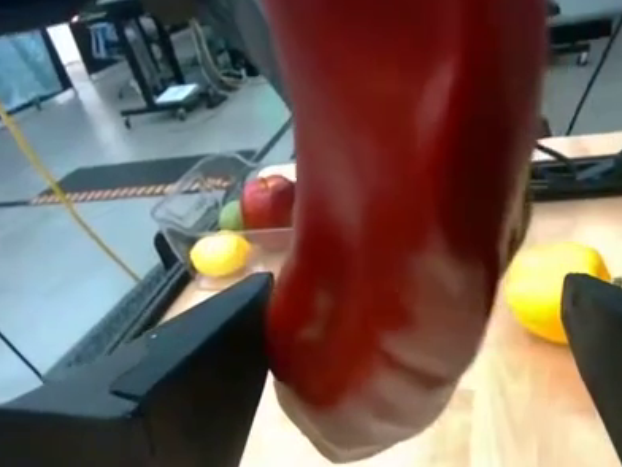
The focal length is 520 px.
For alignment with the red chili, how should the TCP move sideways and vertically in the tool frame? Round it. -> 1 cm to the left, then 6 cm up
